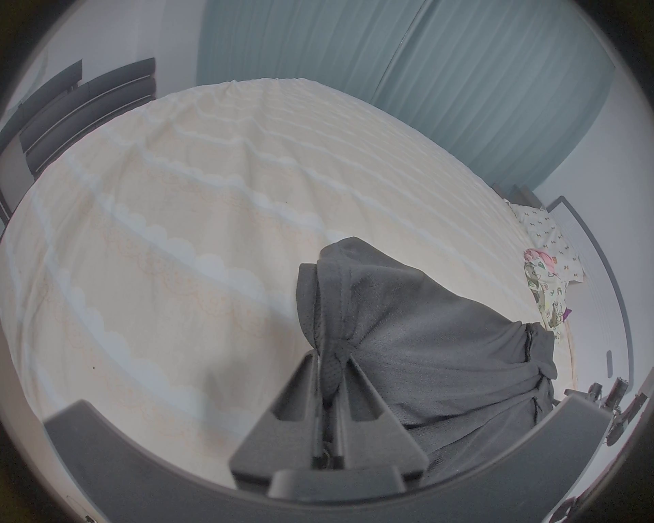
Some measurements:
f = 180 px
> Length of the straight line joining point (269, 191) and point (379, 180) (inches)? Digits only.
6.7
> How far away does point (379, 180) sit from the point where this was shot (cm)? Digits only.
24.6
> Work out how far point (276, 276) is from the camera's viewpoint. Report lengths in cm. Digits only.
11.9
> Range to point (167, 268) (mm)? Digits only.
92
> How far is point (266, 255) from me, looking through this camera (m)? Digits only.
0.124
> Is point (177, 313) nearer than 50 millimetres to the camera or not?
Nope
